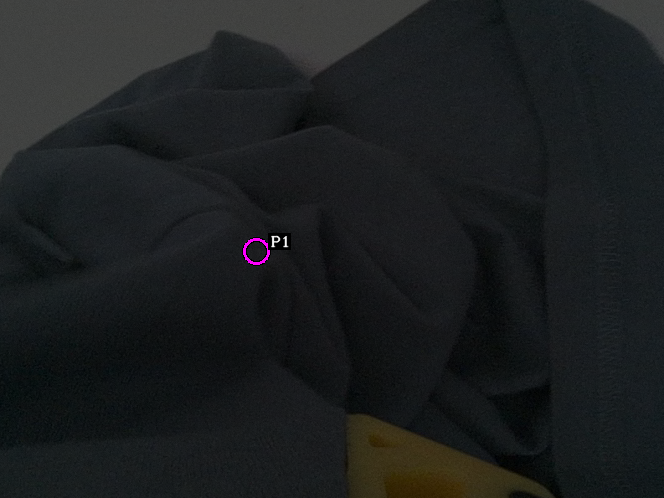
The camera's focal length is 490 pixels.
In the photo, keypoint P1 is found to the left of the gripper.
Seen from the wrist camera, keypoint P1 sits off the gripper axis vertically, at 23 mm up.
